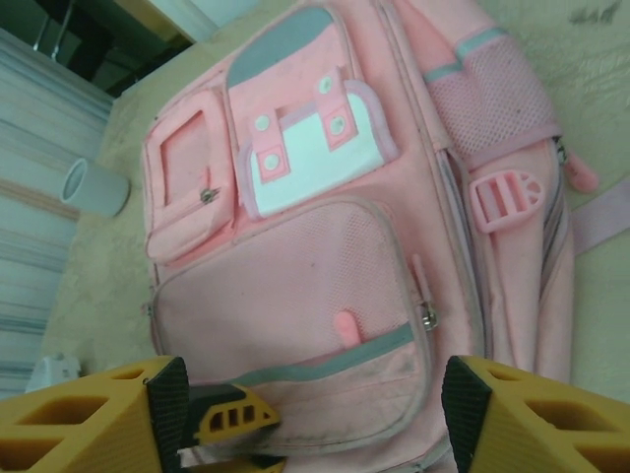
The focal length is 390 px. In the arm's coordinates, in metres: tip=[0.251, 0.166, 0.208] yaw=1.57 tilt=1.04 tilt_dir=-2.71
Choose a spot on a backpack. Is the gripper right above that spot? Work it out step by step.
Backpack: pixel (294, 286)
Going straight down, the gripper lands at: (508, 401)
Error right in the image ≈ -0.093 m
Error up in the image ≈ 0.069 m
Image right, in the arm's axes = (cos(yaw), sin(yaw)) = (cos(1.57), sin(1.57)) = (0.001, 1.000)
Image up, in the arm's axes = (-sin(yaw), cos(yaw)) = (-1.000, 0.001)
Move = error right · image right + error up · image up = -0.093 · (0.001, 1.000) + 0.069 · (-1.000, 0.001) = (-0.069, -0.093) m
New position = tip + move = (0.251, 0.166) + (-0.069, -0.093) = (0.182, 0.073) m
Distance to move = √((-0.069)² + (-0.093)²) = 0.116 m
Lined up (within 0.02 m)? 0.116 ≥ 0.02, so no
